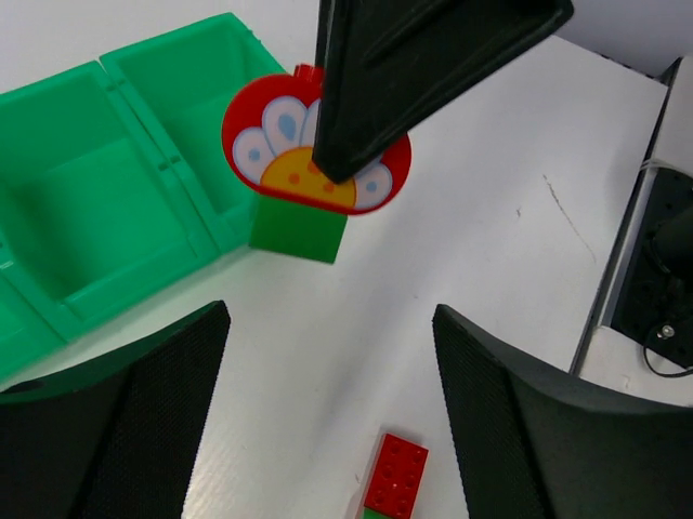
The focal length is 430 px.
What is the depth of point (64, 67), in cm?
42.6
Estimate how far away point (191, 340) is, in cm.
11.8
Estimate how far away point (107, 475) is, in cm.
7.7
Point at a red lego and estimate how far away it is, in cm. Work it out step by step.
Position in the image: (395, 480)
Edge pixels: (374, 471), (419, 484)
Size in pixels = sqrt((419 - 374)^2 + (484 - 471)^2) = 47 px
Actual size ≈ 3.1 cm
Distance = focal length * actual size / size in pixels = 430 * 3.1 / 47 = 28.4 cm
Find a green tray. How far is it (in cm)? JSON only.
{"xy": [102, 227], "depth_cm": 35.3}
